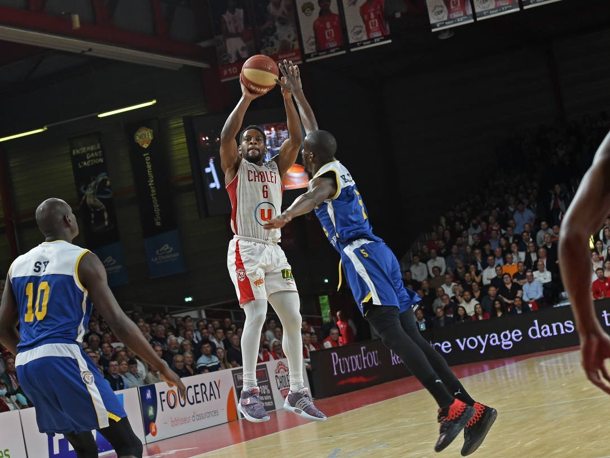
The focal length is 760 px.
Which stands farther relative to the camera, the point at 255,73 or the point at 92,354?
the point at 92,354

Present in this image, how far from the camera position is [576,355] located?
12.9m

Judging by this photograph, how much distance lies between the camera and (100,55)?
16.3 m

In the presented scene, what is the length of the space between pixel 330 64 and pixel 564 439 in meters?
18.7

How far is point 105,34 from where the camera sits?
15.8 meters

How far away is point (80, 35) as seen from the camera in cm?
1510

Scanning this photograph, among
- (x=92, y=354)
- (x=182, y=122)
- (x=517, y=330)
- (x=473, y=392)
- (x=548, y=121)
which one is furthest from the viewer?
(x=548, y=121)

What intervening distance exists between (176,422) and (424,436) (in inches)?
232

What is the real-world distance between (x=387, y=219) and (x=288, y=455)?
18404 mm

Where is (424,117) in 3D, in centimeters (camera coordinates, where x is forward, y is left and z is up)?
(2593, -405, 378)

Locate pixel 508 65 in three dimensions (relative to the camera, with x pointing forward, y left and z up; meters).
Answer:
(25.04, -6.62, 5.34)

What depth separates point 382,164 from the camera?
25.6 metres

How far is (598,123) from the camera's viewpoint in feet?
74.3

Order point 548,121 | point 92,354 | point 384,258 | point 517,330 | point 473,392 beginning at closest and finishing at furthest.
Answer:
point 384,258
point 473,392
point 92,354
point 517,330
point 548,121

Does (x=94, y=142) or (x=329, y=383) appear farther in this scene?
(x=94, y=142)

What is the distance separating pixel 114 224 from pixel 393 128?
10407 mm

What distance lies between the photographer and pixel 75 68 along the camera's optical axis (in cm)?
2118

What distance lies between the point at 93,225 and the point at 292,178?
260 inches

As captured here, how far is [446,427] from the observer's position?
498 cm

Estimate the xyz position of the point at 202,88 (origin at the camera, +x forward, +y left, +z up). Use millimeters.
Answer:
(20263, 2740, 3733)

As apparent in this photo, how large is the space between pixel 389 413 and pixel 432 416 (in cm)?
127

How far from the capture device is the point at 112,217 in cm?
2112
